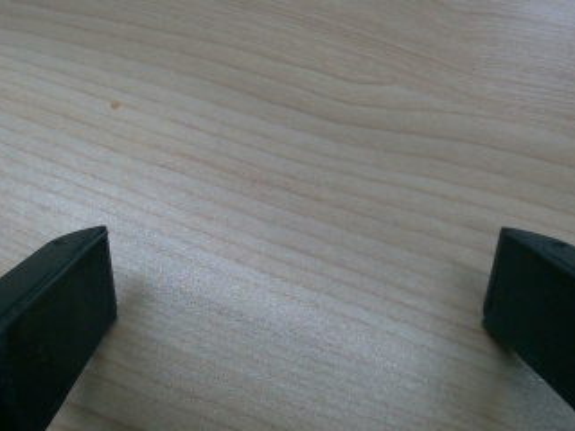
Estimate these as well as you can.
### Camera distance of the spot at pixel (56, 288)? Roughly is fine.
6 centimetres.

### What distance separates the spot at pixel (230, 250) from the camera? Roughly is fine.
Looks like 10 centimetres.

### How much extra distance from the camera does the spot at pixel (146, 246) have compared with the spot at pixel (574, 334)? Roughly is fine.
Just about 4 centimetres.

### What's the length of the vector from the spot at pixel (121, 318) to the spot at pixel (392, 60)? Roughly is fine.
About 12 centimetres apart.

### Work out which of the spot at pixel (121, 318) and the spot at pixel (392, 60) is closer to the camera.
Pretty sure it's the spot at pixel (121, 318).

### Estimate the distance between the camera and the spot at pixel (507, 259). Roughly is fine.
The depth is 8 centimetres.

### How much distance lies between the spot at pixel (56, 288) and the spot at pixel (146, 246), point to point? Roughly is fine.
It comes to 4 centimetres.

